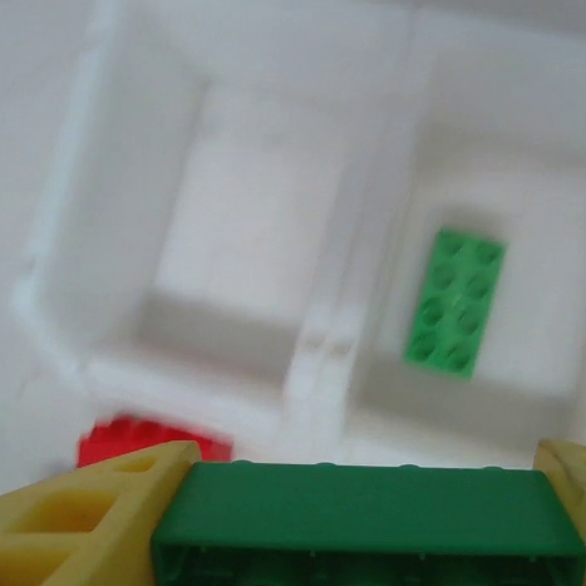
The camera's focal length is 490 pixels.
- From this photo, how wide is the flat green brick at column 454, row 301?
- 32 mm
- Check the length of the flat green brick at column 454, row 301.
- 64 mm
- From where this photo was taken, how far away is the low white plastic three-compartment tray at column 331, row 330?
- 171 mm
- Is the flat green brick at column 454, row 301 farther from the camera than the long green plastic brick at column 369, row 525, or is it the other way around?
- the flat green brick
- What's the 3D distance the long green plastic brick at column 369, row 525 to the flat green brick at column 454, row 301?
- 162 mm
